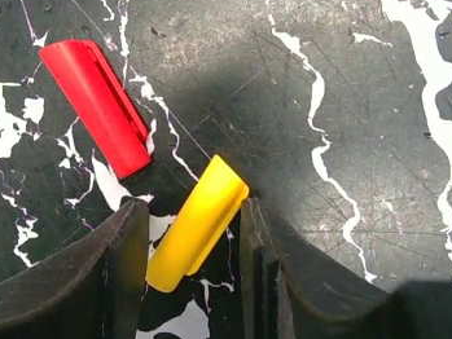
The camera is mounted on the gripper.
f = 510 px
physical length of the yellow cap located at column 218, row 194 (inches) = 1.6
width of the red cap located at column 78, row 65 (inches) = 0.6
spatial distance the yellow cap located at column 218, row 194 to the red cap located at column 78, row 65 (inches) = 2.1
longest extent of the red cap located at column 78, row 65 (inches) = 1.6
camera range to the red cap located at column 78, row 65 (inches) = 5.4
